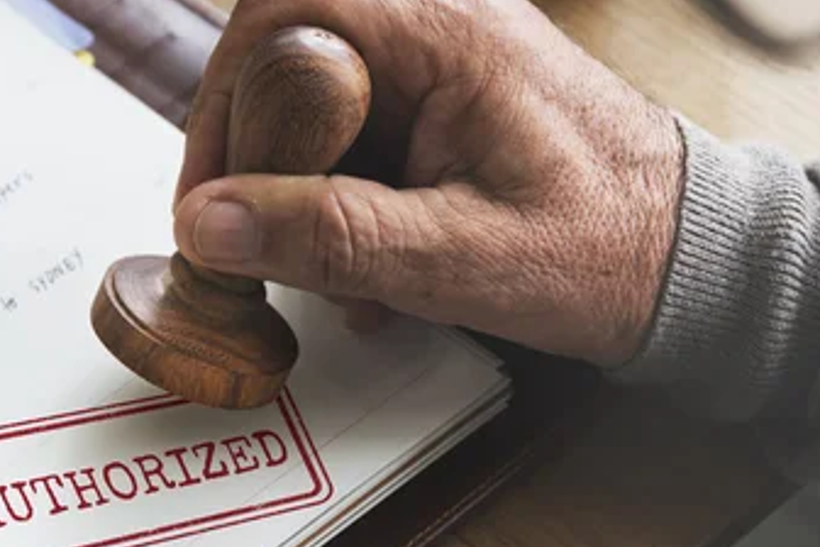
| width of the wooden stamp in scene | 4.3 cm |
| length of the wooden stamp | 8.6 cm |
